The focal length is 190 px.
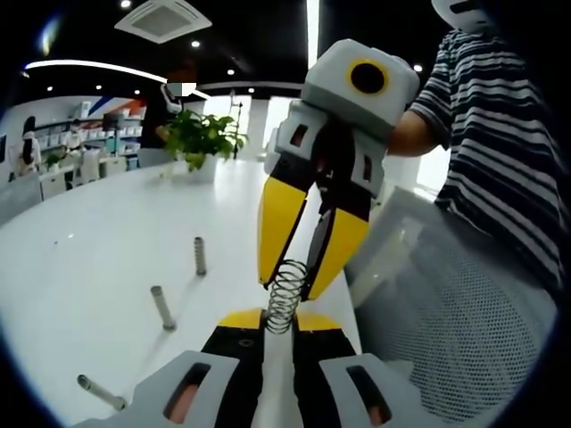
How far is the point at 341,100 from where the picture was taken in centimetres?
10.9

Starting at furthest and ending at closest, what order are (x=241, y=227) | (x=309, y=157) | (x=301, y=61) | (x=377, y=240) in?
(x=301, y=61), (x=241, y=227), (x=377, y=240), (x=309, y=157)

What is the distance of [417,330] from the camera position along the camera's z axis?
0.485 feet

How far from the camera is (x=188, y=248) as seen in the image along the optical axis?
11.74 inches

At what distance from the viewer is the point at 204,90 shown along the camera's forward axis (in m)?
4.035

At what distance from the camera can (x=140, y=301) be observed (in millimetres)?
168

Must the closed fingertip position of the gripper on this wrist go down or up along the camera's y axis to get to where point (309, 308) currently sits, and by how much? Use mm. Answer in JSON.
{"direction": "down", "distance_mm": 51}

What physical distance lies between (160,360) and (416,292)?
31.0 centimetres

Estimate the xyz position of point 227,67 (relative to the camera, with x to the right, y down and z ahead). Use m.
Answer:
(-1.215, -3.474, 3.079)

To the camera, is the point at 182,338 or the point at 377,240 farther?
the point at 377,240

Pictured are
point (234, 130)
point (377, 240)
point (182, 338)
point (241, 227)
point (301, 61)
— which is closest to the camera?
point (182, 338)

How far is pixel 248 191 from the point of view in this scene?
70.7 centimetres

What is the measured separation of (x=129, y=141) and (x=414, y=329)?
199.09 inches

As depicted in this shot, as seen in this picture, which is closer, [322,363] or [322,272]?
[322,363]

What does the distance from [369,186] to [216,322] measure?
0.195 meters

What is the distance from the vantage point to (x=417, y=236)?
0.231 meters

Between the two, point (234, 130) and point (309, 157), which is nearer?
point (309, 157)

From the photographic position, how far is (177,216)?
0.411 metres

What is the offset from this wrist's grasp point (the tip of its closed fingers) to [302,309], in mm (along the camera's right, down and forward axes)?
(22, 51, 99)

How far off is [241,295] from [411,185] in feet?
13.335

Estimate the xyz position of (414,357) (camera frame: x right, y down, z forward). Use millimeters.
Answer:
(134, 138, 117)

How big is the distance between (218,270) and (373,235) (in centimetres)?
26.2

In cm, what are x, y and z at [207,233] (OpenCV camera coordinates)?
(-15.0, 2.4, 36.1)

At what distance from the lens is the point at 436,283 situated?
0.547 ft

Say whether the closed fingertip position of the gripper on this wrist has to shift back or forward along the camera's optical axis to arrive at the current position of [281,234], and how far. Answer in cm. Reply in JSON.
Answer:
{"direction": "back", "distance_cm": 3.5}

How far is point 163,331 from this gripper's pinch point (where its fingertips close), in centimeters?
14.2

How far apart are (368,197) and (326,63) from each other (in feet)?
0.310
